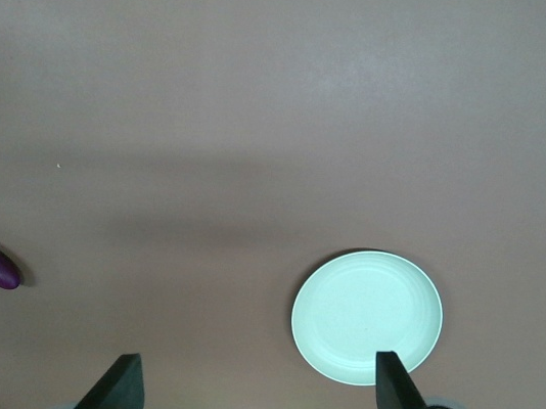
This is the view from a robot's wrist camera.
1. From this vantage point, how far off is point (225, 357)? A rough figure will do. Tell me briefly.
Point (225, 357) appears at a camera distance of 64 centimetres.
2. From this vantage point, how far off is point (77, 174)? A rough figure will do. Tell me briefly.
Point (77, 174) appears at a camera distance of 59 centimetres.
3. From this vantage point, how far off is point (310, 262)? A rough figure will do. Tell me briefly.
Point (310, 262) appears at a camera distance of 59 centimetres.
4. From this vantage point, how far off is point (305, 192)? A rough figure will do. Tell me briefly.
Point (305, 192) appears at a camera distance of 57 centimetres.
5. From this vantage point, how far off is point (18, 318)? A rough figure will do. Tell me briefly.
Point (18, 318) appears at a camera distance of 65 centimetres.
